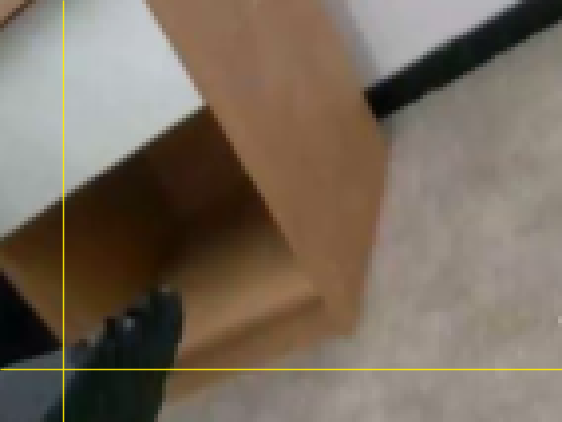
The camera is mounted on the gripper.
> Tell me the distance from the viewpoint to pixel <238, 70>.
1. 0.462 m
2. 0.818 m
2
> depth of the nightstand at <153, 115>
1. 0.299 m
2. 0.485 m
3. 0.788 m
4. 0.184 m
3
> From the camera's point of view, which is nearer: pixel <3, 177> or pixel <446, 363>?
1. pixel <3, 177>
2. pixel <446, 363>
2
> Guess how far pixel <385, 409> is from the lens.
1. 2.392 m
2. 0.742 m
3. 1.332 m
2
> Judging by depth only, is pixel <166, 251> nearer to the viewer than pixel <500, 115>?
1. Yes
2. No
2
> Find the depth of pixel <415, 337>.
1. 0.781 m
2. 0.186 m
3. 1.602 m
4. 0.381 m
1
